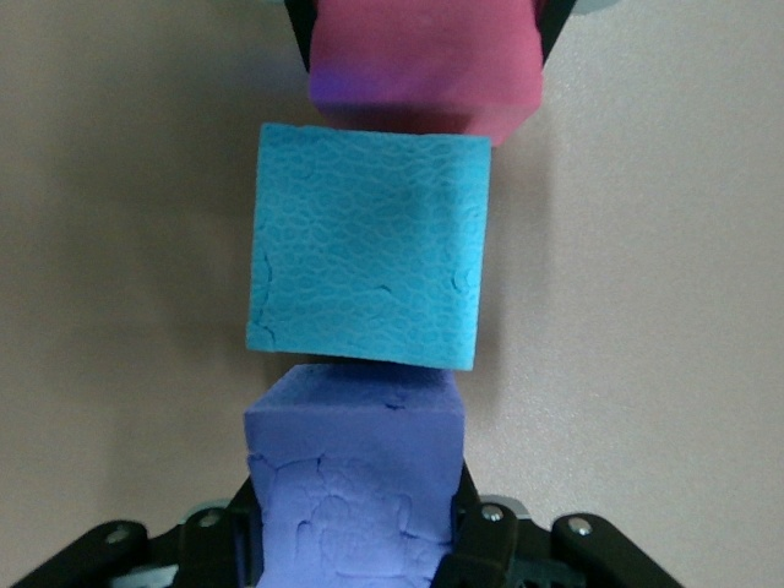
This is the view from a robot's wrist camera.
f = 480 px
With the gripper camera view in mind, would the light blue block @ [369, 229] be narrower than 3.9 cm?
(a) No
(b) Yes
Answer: (a) No
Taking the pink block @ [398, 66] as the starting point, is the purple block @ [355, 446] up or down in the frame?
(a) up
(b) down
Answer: (b) down
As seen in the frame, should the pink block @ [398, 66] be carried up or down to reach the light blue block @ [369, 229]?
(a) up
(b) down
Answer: (b) down
